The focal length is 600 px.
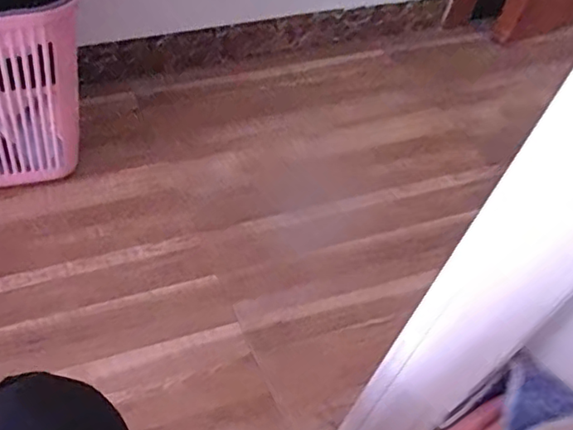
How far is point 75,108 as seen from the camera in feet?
3.211

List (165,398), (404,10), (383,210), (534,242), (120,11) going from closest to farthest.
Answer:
(534,242) < (165,398) < (383,210) < (120,11) < (404,10)

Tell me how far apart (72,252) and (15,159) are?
19.7cm

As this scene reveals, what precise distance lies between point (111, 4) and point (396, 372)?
1.099 meters

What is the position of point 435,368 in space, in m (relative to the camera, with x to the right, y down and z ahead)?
(0.104, 0.111, 0.450)

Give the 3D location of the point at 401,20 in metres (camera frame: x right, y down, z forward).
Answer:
(0.268, -0.475, 1.598)

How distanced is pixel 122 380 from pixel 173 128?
1.929 ft

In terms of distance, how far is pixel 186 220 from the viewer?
3.460 ft

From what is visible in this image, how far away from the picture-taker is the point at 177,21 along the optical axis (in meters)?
1.480

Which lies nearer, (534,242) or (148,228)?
(534,242)

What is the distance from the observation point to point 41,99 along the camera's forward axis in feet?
3.052

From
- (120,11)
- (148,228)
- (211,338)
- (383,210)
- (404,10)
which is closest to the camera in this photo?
(211,338)

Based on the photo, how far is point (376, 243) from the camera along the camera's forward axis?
1.085m

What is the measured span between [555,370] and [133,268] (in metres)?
0.709

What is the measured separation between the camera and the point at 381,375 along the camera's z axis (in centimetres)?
51.4

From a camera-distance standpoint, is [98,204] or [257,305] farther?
[98,204]

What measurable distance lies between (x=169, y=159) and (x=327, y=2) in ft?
2.453

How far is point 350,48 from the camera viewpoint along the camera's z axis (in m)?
1.558

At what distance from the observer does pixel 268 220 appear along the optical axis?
1091 mm

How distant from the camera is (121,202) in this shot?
1.059 metres

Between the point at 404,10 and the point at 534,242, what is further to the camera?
the point at 404,10

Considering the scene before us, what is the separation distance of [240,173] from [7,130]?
1.461 ft

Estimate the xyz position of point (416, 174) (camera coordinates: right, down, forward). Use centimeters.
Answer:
(24.3, -7.6, 124.8)
